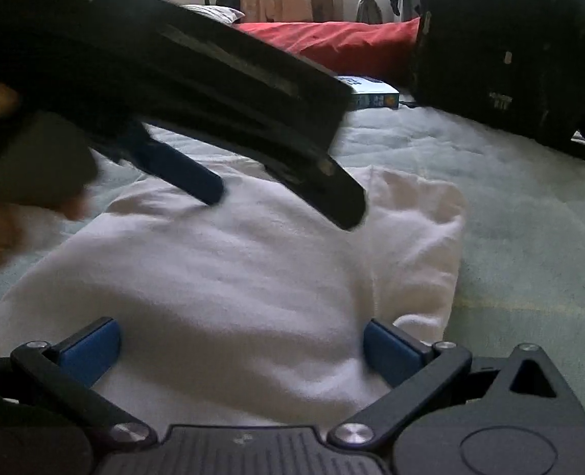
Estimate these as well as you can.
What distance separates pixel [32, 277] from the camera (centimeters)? About 15.9 centimeters.
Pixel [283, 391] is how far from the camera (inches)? It's roughly 4.9 inches from the lens.
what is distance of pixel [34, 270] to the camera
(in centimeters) 16.3 centimeters from the camera.
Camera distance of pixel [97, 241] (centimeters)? 19.3 centimeters, roughly.
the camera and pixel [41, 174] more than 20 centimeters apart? no
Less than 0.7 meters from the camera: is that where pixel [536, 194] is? yes
